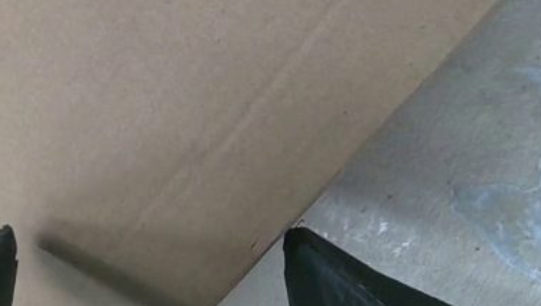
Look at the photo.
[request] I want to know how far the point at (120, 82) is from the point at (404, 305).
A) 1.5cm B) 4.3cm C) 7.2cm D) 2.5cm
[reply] C
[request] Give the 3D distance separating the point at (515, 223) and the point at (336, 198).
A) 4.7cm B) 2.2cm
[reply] A
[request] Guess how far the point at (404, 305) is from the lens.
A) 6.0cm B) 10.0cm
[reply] B
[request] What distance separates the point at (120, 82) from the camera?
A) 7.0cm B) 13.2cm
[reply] B
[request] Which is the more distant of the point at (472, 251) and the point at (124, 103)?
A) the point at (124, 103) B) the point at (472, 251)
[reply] B
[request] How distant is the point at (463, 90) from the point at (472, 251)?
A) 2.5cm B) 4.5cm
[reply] B
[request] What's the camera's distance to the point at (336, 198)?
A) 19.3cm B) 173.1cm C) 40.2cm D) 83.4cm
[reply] A
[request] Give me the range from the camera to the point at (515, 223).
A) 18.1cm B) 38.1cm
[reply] A
